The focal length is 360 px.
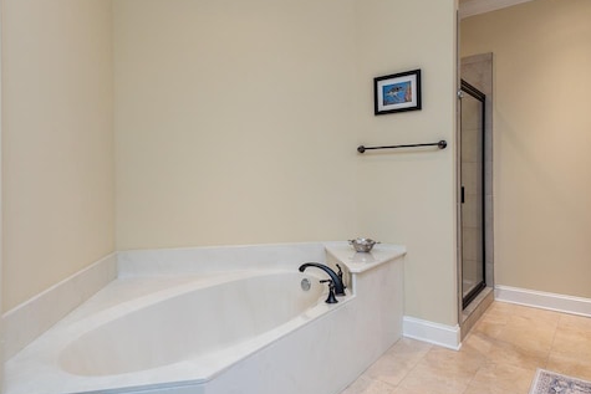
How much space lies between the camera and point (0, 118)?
3.72 ft

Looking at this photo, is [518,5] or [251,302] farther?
[518,5]

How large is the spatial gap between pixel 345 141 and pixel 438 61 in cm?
79

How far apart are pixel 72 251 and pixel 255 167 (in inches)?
45.8

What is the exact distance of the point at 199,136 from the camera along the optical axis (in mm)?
2425

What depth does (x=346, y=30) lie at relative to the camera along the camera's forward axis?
2584 millimetres

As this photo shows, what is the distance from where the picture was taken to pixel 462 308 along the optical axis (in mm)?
2379

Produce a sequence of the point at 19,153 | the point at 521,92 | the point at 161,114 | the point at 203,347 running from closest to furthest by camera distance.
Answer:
the point at 19,153
the point at 203,347
the point at 161,114
the point at 521,92

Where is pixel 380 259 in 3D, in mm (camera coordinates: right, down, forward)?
(524, 385, 2183)

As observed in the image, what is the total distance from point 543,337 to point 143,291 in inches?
99.1

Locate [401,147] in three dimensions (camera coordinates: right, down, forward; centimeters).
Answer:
(70, -33, 236)

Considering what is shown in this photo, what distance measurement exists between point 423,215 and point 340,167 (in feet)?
2.25

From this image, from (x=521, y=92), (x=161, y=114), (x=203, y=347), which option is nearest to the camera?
(x=203, y=347)

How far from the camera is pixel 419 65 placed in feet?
7.52

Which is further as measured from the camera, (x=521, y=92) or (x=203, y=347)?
(x=521, y=92)

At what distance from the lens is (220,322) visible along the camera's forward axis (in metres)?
2.12

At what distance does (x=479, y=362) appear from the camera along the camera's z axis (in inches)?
78.4

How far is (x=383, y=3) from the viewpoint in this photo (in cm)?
244

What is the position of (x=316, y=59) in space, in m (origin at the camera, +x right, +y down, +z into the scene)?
(0.15, -0.97, 2.57)

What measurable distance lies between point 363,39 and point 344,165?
0.89 meters

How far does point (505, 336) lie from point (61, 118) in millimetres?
2833

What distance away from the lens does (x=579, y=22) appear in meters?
2.59
